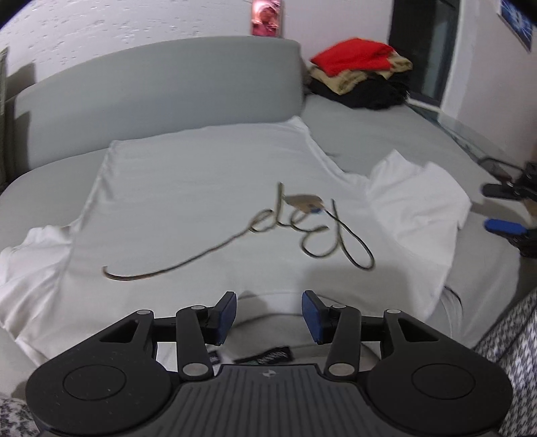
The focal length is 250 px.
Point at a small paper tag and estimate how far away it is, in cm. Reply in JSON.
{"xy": [307, 202], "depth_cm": 30.5}
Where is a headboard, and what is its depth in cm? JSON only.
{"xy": [151, 91], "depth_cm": 46.4}
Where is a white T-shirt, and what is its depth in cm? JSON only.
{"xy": [215, 188], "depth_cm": 32.7}
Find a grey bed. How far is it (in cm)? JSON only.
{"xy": [386, 134], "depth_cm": 39.4}
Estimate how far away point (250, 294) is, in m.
0.188
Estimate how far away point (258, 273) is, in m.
0.205
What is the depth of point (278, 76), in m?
0.523
